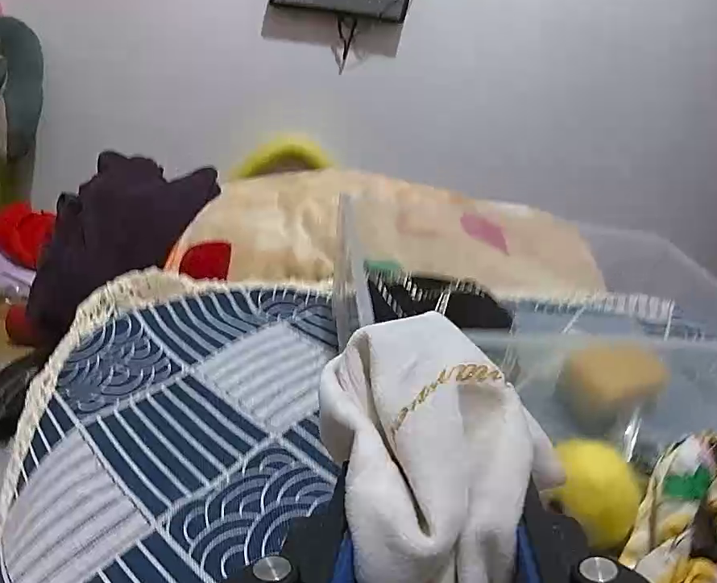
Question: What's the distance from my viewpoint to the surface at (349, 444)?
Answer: Around 109 millimeters

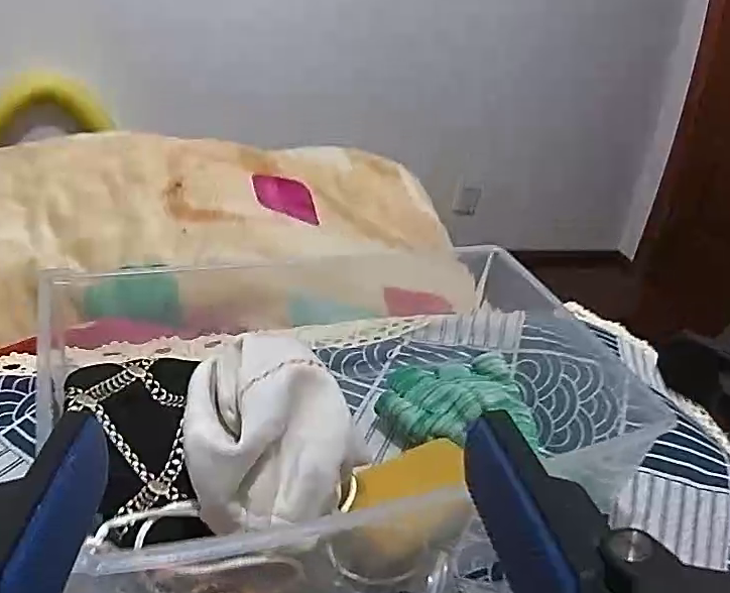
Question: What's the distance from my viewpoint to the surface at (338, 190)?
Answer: Around 851 millimeters

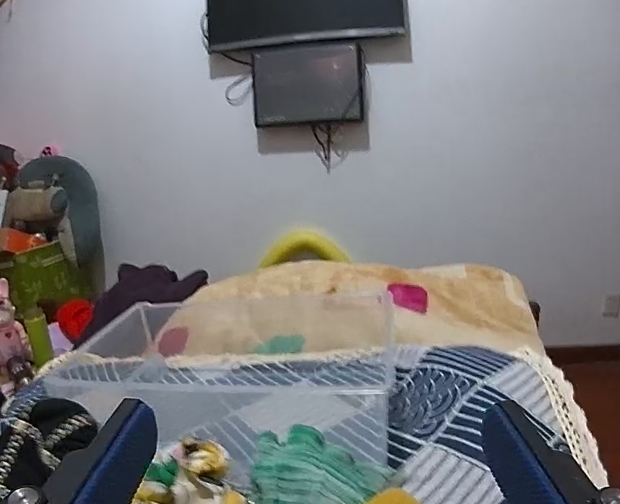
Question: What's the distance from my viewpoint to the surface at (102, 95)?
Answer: Around 1688 millimeters

